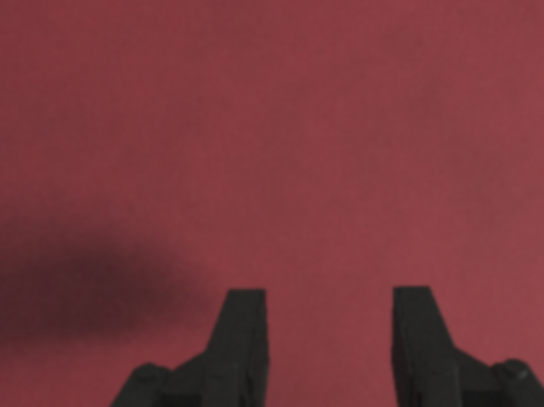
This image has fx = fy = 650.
### I'd like the distance from the camera to the point at x=163, y=183. No need to be exact. Don't use digits.
Eight inches.

### Find the depth of the point at x=397, y=146. No need to be exact. Don't use digits.
Eight inches.

### How far does the point at x=105, y=27 lie from the point of view of this shot? No need to be exact. Don't use digits.
Eight inches.

### At what distance from the camera does the point at x=230, y=264 appear? No need to be exact. Don't use digits.
Eight inches.

### Between the point at x=105, y=27 and the point at x=137, y=320, what's the distance? No need to be exact. Don't use digits.
Three inches.

### Could you estimate how far the point at x=357, y=204 is from the camera? No need to be exact. Don't use digits.
Eight inches.

### Range to the point at x=137, y=320? No need to be exact. Don't use digits.
Seven inches.

### Estimate the distance that separates the point at x=397, y=146 and the point at x=163, y=183. No need to be exact. Don't use digits.
Three inches.

